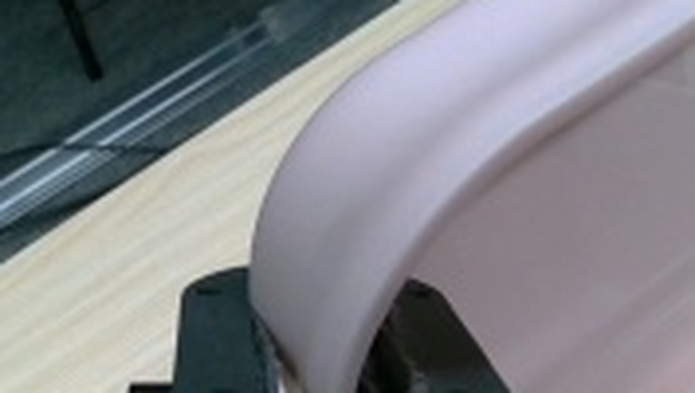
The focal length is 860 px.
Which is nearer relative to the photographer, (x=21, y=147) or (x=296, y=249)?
(x=296, y=249)

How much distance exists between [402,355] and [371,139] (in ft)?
0.074

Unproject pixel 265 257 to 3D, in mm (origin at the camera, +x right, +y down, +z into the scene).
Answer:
(-9, 7, 96)

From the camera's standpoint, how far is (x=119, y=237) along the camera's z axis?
1.358 feet

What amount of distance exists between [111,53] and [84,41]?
10.4cm

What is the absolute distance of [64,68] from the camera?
1401 mm

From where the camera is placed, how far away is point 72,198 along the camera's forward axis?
123.8 centimetres

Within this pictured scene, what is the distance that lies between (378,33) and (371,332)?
413 mm

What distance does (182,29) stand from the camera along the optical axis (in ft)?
4.727

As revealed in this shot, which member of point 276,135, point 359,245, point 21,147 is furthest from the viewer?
point 21,147

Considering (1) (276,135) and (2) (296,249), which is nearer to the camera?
(2) (296,249)

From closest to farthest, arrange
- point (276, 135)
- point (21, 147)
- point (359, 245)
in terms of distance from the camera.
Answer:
point (359, 245) < point (276, 135) < point (21, 147)

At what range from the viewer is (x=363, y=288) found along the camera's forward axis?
87mm

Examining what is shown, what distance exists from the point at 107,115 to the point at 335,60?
0.935 m

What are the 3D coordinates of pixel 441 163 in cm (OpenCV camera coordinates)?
(0.9, -0.3, 8.7)

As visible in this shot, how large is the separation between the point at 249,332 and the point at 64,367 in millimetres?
307

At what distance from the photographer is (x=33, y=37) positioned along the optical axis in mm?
1448

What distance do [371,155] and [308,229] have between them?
0.41 inches

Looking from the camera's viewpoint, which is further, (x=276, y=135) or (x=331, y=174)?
(x=276, y=135)

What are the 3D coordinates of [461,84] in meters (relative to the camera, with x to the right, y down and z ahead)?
(0.011, -0.011, 0.089)

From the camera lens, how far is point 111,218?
0.422 metres

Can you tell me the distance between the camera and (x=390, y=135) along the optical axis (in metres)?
0.089

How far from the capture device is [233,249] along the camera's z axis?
1.332 feet
